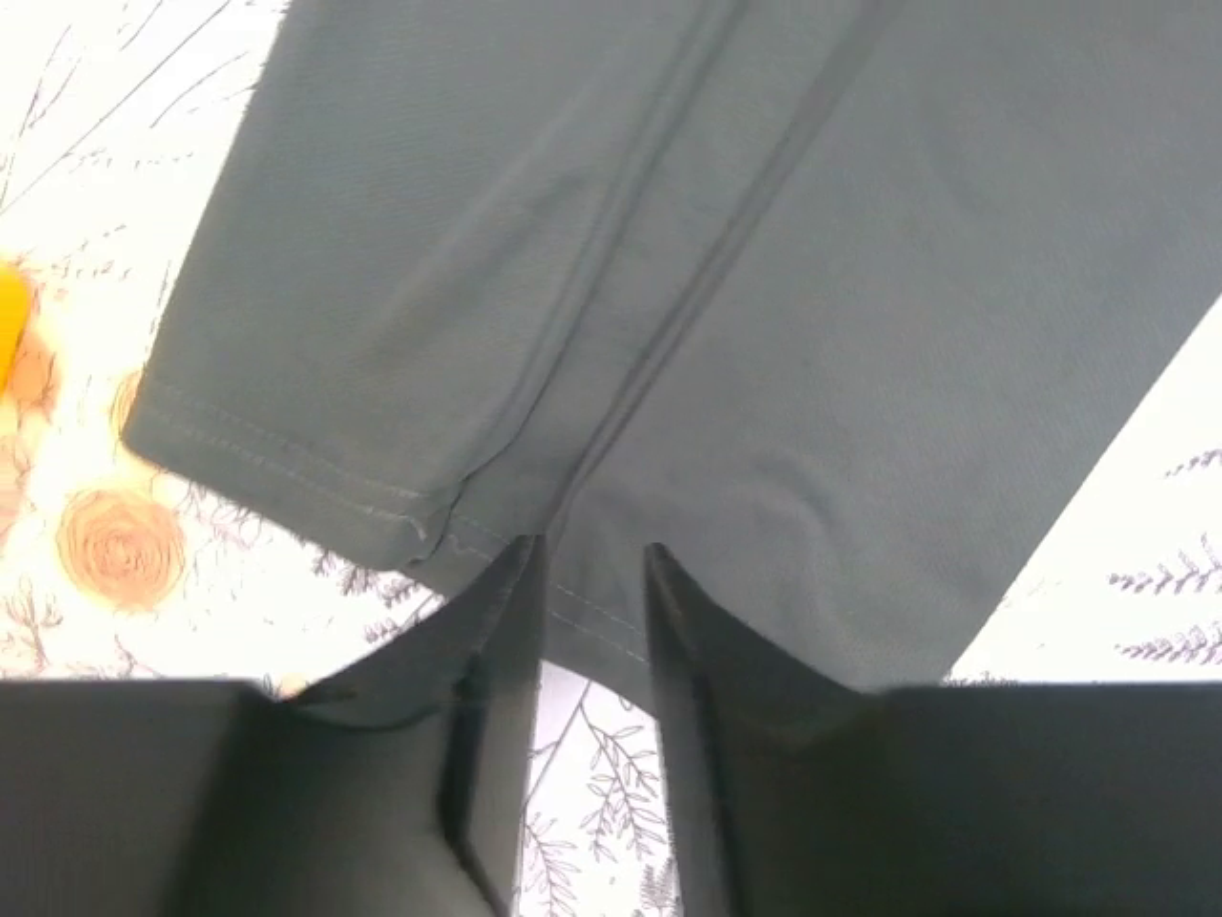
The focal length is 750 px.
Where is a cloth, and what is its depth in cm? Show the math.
Location: (812, 319)
Edges: (153, 352), (1173, 352)
Size in the image = 1173 - 153 = 1020 px
True size ≈ 26.0 cm
Distance = focal length · true size / size in the image = 750 · 26.0 / 1020 = 19.1 cm
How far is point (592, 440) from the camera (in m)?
0.196
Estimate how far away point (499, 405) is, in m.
0.197
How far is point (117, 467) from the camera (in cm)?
20.9
